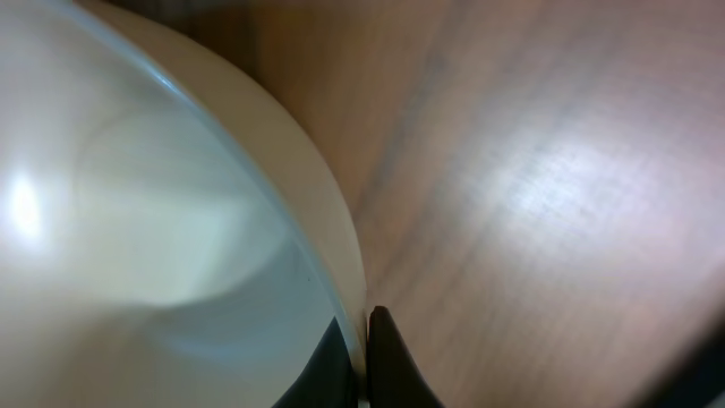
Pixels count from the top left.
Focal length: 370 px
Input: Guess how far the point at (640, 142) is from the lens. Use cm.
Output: 12.9
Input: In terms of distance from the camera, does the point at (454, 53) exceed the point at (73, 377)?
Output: no
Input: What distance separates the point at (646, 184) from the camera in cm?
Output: 13.6
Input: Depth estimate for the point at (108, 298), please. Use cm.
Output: 15.2
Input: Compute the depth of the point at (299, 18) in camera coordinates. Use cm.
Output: 11.8
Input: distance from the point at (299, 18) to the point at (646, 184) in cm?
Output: 13.8
